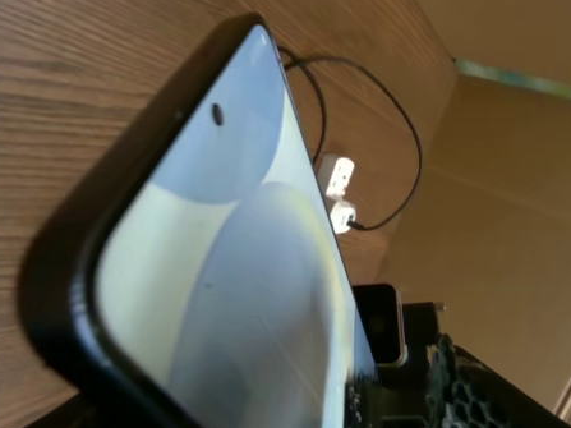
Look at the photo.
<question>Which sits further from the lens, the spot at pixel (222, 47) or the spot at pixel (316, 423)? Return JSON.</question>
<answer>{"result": "spot at pixel (316, 423)"}</answer>
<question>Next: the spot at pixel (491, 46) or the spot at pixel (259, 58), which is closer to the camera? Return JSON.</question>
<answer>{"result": "spot at pixel (259, 58)"}</answer>
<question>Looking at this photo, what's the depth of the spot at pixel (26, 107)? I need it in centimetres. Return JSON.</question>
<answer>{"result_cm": 28.3}</answer>
